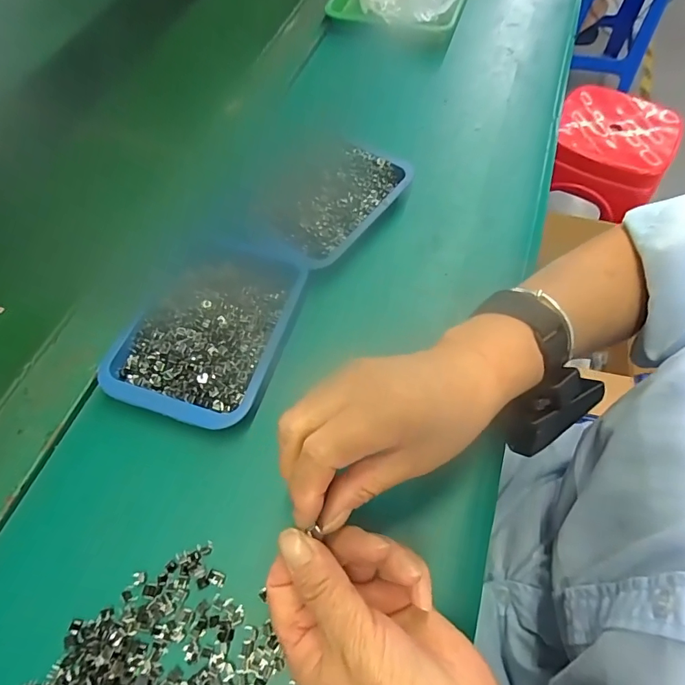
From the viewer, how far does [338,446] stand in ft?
0.64

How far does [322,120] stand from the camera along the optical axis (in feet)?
1.98

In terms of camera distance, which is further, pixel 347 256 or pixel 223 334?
pixel 347 256

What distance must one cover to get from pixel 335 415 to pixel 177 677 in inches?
7.22

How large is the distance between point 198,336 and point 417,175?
25.0 cm

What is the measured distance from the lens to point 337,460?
0.636 ft

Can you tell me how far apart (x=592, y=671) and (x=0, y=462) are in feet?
1.24

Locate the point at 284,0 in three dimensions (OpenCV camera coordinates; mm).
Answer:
(-95, -560, 723)

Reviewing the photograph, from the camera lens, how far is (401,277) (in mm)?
381

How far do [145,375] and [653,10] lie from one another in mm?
2031

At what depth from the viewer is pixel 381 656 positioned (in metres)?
0.18

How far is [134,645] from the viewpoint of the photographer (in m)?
0.25

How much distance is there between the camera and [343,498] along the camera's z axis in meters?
0.21

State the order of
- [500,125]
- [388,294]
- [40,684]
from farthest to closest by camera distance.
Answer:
[500,125], [388,294], [40,684]

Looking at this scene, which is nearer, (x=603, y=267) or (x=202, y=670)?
(x=202, y=670)

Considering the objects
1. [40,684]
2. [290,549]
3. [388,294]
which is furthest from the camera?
[388,294]

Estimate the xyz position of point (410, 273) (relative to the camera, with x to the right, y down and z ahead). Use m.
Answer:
(0.060, -0.060, 0.385)

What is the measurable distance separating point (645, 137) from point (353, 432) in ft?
3.68

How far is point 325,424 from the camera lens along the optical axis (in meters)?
0.20

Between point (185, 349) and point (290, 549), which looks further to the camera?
point (185, 349)

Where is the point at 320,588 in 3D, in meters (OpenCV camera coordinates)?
(-0.010, 0.110, 0.198)

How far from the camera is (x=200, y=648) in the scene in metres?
0.25

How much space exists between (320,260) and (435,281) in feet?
0.34
